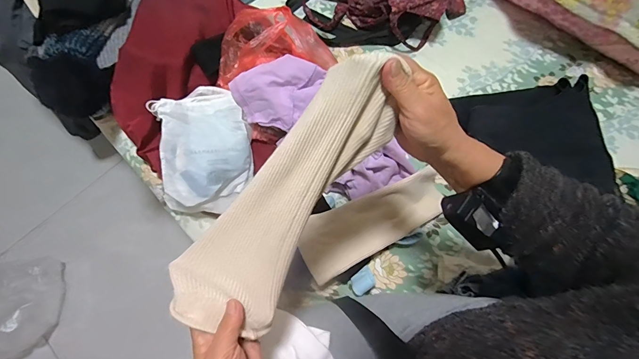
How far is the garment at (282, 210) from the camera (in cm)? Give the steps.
Endpoints: (377, 53), (199, 331)
True size ≈ 32.7 cm
Size in pixels = √((377 − 199)² + (331 − 53)²) = 330 px
Focal length ≈ 340 px
Distance from the camera = focal length × true size / size in pixels = 340 × 32.7 / 330 = 33.7 cm
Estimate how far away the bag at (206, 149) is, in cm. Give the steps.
Endpoints: (200, 86), (200, 212)
True size ≈ 22.7 cm
Size in pixels = 212 − 86 = 126 px
Distance from the camera = focal length × true size / size in pixels = 340 × 22.7 / 126 = 61.3 cm
